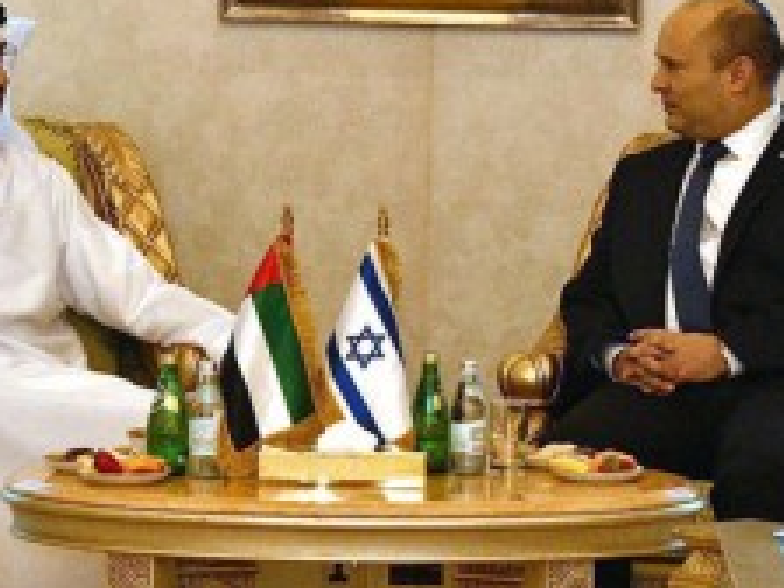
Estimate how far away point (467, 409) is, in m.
6.039
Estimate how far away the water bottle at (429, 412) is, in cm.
605.5
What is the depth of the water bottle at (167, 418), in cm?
597.7
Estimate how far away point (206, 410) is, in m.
5.938
